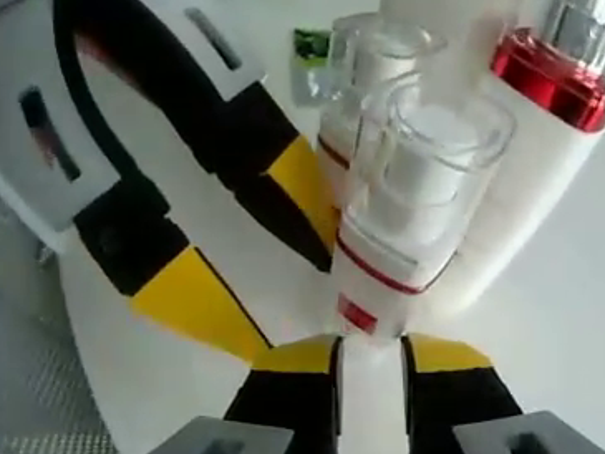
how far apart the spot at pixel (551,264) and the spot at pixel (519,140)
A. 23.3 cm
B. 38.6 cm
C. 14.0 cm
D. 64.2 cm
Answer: C. 14.0 cm
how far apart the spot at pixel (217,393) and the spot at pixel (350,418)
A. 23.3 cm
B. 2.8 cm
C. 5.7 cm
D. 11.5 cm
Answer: C. 5.7 cm
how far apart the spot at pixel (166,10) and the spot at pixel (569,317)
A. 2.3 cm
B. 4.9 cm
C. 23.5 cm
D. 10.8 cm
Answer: C. 23.5 cm
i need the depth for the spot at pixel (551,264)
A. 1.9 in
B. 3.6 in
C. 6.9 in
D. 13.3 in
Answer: C. 6.9 in
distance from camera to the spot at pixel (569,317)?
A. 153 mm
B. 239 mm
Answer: A. 153 mm
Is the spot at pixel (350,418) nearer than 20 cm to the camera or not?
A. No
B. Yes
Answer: B. Yes
